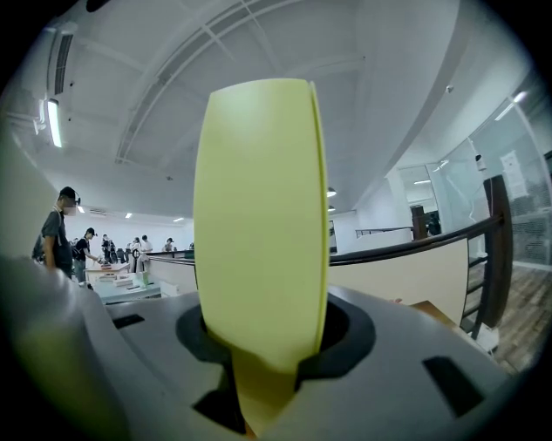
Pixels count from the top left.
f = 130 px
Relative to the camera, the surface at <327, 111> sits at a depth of 2010 mm.
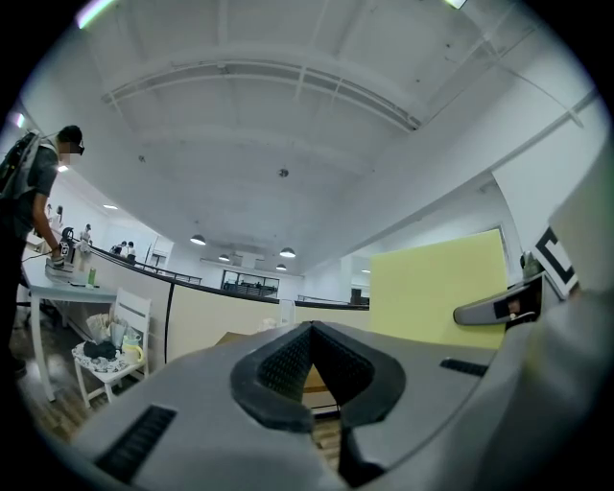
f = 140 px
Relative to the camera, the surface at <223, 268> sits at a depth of 6023 mm.
